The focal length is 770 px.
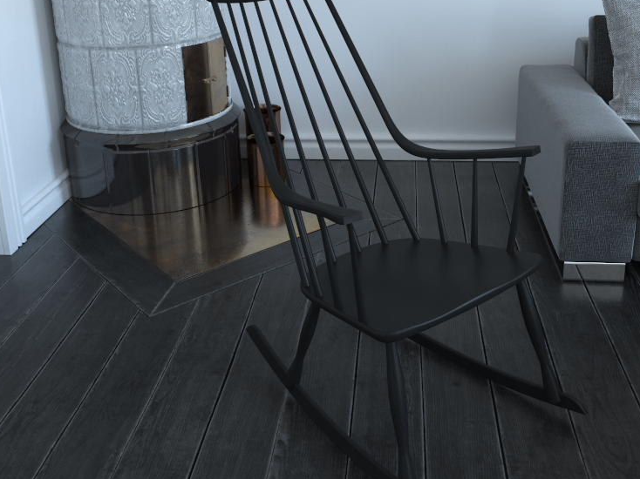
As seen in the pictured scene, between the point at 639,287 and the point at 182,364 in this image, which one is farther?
the point at 639,287

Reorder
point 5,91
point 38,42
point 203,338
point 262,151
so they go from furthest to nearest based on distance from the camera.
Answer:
point 38,42, point 5,91, point 203,338, point 262,151

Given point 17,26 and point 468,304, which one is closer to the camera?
point 468,304

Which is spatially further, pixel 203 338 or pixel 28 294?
pixel 28 294

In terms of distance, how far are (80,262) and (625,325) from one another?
1.78m

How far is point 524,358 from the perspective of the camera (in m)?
2.16

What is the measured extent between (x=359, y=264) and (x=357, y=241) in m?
0.10

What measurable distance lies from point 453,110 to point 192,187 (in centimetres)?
125

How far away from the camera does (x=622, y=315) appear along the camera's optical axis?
92.1 inches

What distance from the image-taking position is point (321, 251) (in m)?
2.77

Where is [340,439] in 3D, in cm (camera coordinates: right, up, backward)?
(5, -45, -185)

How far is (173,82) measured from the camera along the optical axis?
292cm

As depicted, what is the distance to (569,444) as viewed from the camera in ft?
6.10

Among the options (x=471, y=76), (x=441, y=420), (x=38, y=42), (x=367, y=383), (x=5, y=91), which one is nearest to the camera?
(x=441, y=420)

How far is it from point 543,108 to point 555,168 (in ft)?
1.01

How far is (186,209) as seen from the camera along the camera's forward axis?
3128 millimetres

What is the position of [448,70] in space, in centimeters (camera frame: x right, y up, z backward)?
(58, 76, -340)

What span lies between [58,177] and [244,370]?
4.90 feet

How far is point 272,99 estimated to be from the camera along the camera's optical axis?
3546 millimetres

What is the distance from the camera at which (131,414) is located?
1982 mm

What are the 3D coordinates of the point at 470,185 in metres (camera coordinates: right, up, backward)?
(0.64, 0.23, -3.29)

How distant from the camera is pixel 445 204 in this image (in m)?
3.11

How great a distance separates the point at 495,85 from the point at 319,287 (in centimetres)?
198
